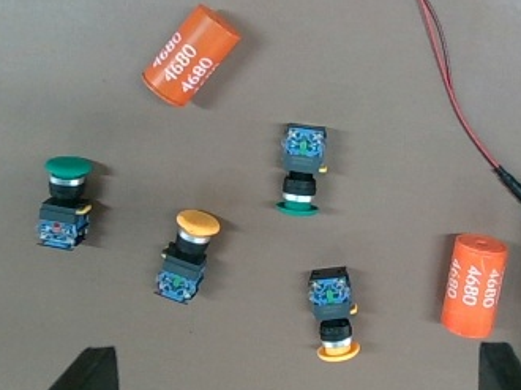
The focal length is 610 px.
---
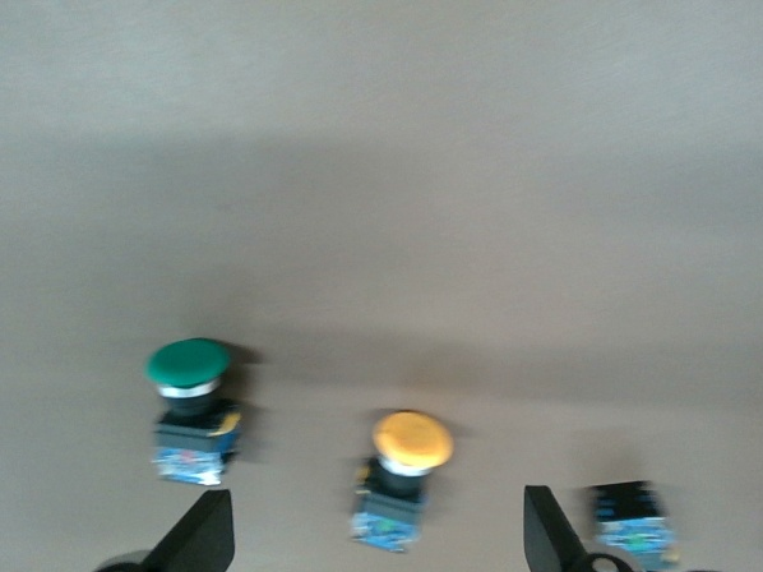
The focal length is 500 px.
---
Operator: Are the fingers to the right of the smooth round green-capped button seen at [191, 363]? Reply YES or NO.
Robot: YES
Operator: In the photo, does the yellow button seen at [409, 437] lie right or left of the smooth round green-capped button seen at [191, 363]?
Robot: right
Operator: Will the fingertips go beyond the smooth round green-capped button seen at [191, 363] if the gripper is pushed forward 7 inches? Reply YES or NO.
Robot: YES
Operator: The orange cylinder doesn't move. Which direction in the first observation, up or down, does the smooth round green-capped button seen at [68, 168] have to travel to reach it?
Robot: up
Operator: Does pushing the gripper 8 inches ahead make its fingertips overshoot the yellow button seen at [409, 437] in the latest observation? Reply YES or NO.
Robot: YES
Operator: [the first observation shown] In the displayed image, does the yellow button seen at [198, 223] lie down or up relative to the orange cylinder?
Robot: down
